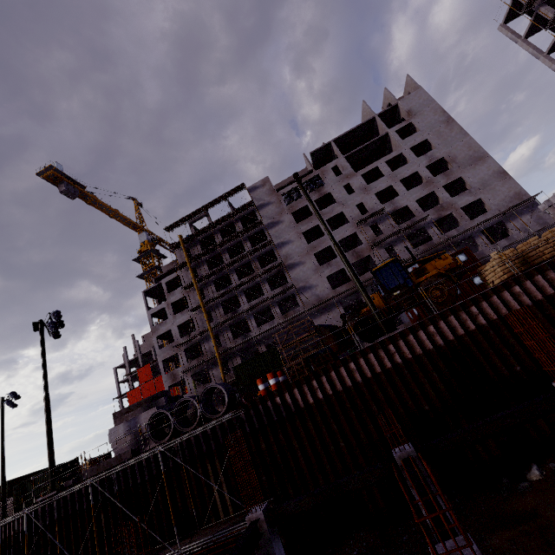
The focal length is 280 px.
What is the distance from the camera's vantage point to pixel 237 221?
46344 millimetres

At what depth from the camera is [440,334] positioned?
12.7 meters

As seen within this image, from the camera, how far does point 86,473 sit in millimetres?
15555

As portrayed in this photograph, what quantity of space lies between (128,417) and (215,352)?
1849cm

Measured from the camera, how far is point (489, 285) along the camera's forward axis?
50.1 feet

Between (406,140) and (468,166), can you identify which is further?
(406,140)

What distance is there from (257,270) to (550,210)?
32.9 meters

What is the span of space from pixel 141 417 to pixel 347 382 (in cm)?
1455

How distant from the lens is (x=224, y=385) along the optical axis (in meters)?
15.6

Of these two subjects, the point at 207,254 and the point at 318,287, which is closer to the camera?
the point at 318,287

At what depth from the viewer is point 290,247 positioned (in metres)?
42.3

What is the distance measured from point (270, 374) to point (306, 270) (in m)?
26.9

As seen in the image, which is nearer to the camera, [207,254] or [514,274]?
[514,274]

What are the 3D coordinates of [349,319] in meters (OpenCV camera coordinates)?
(4.77, 2.77, 18.27)

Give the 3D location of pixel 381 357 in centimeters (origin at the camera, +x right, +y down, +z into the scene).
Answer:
(487, 377, 1305)

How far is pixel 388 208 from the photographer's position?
39875 millimetres

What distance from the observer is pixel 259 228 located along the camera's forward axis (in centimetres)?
4475

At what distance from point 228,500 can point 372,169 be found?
43525 mm

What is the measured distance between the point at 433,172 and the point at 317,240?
21.6 m

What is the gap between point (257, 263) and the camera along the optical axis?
43031 millimetres

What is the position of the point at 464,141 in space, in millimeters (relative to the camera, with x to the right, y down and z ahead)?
(26685, -19379, 39625)
